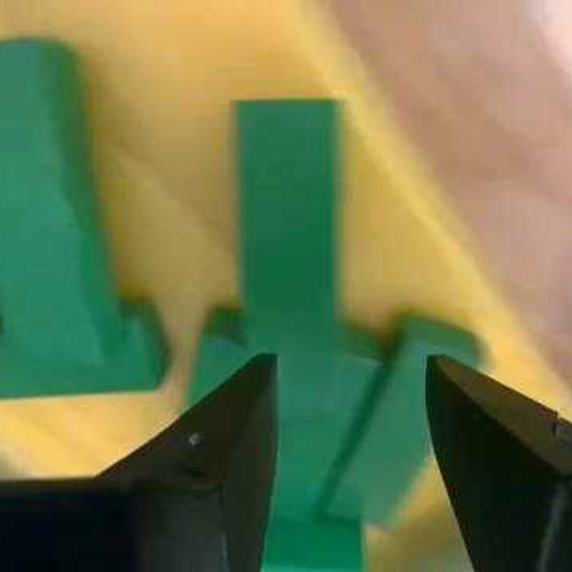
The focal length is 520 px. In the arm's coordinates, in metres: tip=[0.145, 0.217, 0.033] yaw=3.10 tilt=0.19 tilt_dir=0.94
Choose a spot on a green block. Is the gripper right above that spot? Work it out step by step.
Green block: at (286, 207)
Spot straight below the gripper: (372, 276)
Error right in the image: about -0.020 m
Error up in the image: about 0.026 m
Image right, in the arm's axes = (cos(yaw), sin(yaw)) = (cos(3.10), sin(3.10)) = (-0.999, 0.042)
Image up, in the arm's axes = (-sin(yaw), cos(yaw)) = (-0.042, -0.999)
Move = error right * image right + error up * image up = -0.020 * (-0.999, 0.042) + 0.026 * (-0.042, -0.999) = (0.019, -0.027) m
Goal = tip + move = (0.145, 0.217) + (0.019, -0.027) = (0.164, 0.190) m
Length of the move = sqrt(0.019^2 + (-0.027)^2) = 0.033 m
Lined up (within 0.02 m)? 0.033 >= 0.02, so no
